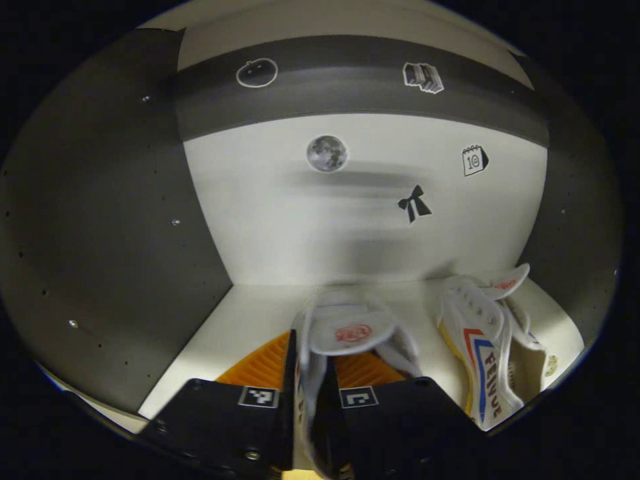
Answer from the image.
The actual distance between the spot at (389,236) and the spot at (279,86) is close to 221 mm.
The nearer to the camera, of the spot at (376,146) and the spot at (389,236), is the spot at (376,146).
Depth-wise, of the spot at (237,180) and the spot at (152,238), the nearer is the spot at (152,238).
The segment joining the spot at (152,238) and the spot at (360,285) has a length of 260 mm.
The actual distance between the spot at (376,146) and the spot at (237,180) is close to 149 mm.
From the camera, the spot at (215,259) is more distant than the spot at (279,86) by 108 mm.
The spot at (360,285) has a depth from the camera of 288 mm.
